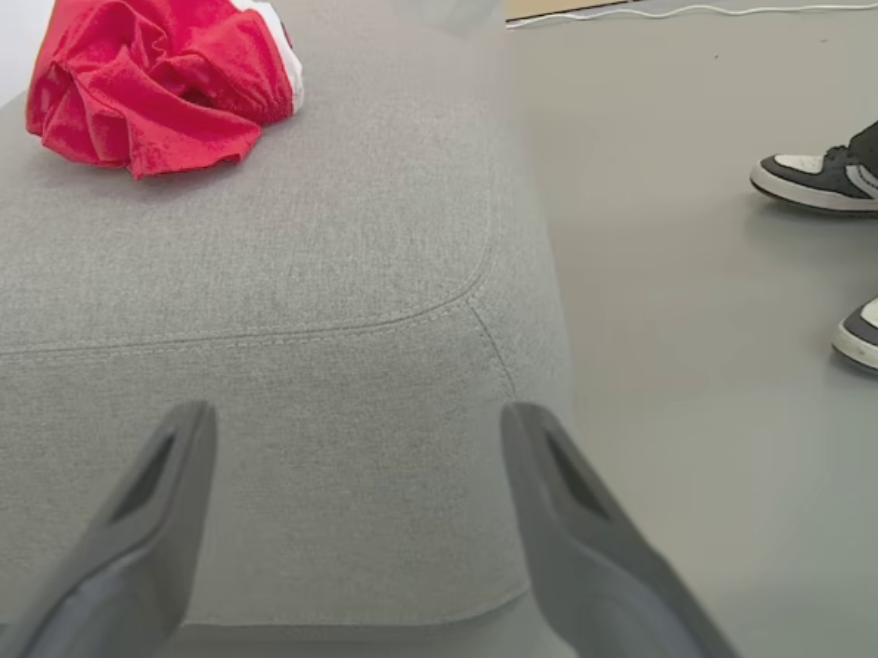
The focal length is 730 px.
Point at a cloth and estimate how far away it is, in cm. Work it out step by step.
Location: (167, 74)
Edges: (31, 84), (299, 65)
Span in pixels = sqrt((299 - 31)^2 + (84 - 65)^2) = 269 px
True span ≈ 17.0 cm
Distance from the camera = focal length * true span / span in pixels = 730 * 17.0 / 269 = 46.1 cm
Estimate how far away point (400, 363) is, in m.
0.354
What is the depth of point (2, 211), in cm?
45.8
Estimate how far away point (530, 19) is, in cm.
175.9
